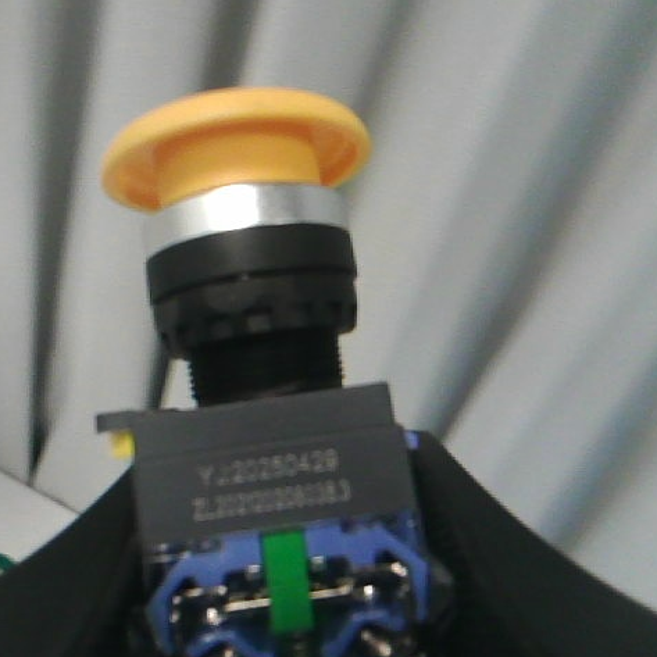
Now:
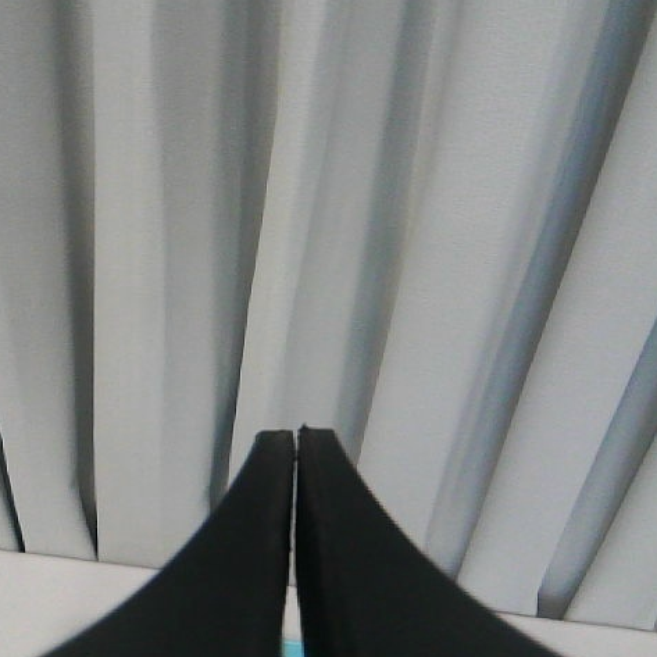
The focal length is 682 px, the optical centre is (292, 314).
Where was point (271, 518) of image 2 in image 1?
on the gripper
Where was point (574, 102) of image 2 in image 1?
out of view
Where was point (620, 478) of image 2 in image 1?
out of view
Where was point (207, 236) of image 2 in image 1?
[475, 275]
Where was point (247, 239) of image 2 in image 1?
[518, 291]
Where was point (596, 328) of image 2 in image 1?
out of view
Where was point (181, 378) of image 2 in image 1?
hidden
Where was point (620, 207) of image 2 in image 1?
out of view
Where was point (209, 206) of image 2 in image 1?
[491, 240]
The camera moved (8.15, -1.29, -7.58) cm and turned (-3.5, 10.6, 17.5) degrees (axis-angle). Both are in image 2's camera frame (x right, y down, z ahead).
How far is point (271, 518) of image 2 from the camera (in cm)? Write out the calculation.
Match in image 1: it moves with the camera, so can't triangulate
Estimated depth ≈ 8.3 cm
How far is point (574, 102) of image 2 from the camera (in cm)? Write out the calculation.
Match in image 1: out of view, so can't triangulate
Estimated depth ≈ 44.8 cm
